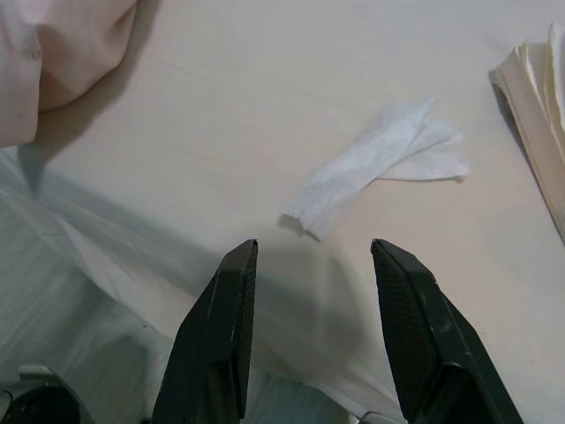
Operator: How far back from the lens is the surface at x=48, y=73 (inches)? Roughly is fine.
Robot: Approximately 8 inches.
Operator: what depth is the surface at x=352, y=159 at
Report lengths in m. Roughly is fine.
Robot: Approximately 0.18 meters.
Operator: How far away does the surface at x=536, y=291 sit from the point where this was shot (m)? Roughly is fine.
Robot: Approximately 0.15 meters.
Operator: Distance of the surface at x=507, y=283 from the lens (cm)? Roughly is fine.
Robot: Approximately 16 centimeters.
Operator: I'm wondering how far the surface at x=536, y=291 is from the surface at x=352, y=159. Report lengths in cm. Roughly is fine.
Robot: Approximately 10 centimeters.
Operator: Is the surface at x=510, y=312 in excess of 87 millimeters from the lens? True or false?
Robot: True.
